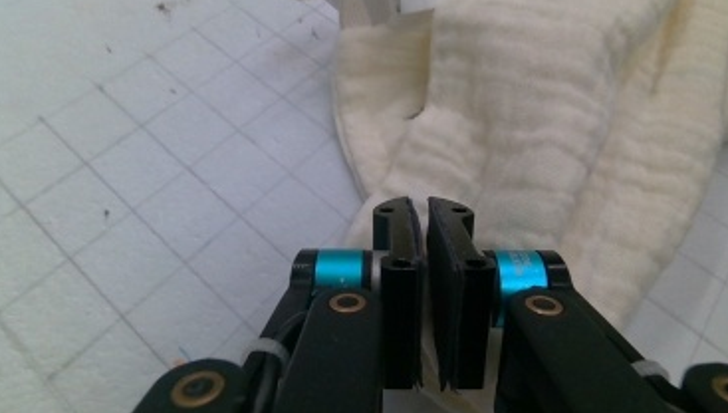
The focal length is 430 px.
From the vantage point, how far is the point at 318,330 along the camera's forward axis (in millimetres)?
63

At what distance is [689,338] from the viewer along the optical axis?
11.4 centimetres

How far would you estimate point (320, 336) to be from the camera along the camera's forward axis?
0.204ft

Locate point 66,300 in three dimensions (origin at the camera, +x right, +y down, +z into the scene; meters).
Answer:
(-0.077, 0.024, 0.113)

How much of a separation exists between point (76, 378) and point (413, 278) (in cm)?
8.7

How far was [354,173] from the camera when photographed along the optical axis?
134mm

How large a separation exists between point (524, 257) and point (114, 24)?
16.6 cm

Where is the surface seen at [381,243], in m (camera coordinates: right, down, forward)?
(0.004, 0.008, 0.094)

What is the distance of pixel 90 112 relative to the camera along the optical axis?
142 mm

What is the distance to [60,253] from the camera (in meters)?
0.119

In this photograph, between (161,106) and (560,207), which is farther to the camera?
(161,106)

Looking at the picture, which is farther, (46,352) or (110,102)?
(110,102)

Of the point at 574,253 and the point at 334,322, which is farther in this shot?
the point at 574,253

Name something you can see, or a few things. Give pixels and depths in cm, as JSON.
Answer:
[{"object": "cloth", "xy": [554, 126], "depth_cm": 9.8}]

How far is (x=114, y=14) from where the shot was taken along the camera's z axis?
0.164 meters

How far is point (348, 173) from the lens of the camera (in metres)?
0.135

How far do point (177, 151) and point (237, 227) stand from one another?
0.034 metres

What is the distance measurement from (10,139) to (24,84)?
0.023m
